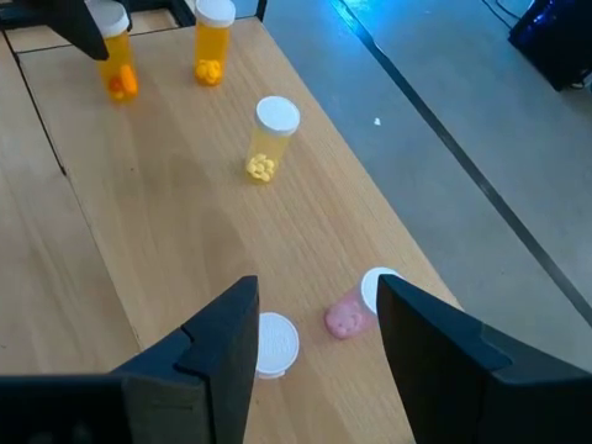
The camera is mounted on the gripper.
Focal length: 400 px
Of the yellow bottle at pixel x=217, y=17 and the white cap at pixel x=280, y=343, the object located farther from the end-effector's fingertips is the yellow bottle.
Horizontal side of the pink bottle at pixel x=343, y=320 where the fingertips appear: left
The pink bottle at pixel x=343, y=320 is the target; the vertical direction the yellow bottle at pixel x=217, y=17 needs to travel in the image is down.
